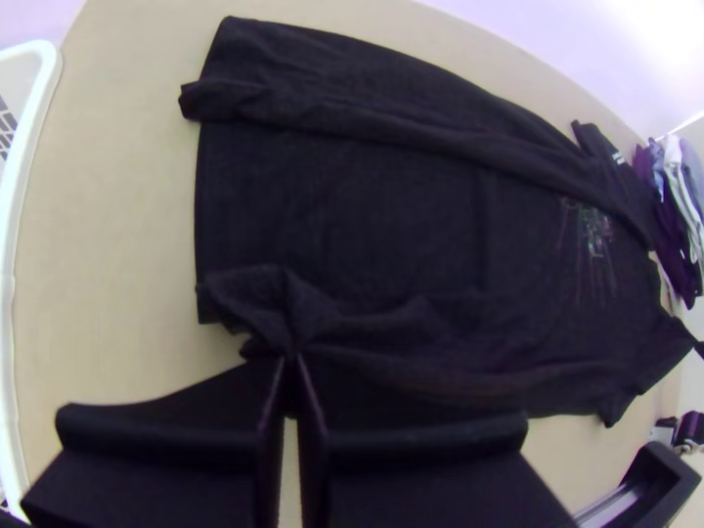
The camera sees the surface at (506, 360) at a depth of 256 millimetres.
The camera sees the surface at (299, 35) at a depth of 237 millimetres.
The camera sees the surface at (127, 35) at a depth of 199 millimetres.
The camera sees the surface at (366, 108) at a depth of 241 millimetres.
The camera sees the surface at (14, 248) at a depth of 141 millimetres.
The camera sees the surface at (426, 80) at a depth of 273 millimetres.
